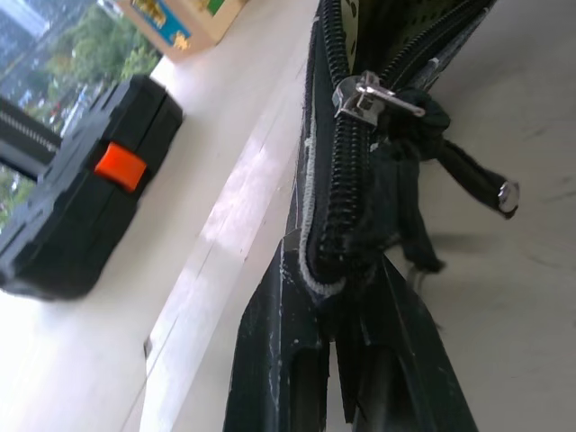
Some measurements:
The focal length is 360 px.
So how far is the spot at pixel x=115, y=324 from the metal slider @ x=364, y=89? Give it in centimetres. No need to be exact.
23
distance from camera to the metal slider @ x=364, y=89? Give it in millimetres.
69
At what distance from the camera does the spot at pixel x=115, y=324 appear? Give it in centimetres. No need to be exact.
23
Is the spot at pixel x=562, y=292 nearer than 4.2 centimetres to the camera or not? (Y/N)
N
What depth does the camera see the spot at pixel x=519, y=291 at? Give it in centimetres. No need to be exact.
11
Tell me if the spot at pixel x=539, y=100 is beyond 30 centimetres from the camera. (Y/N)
N
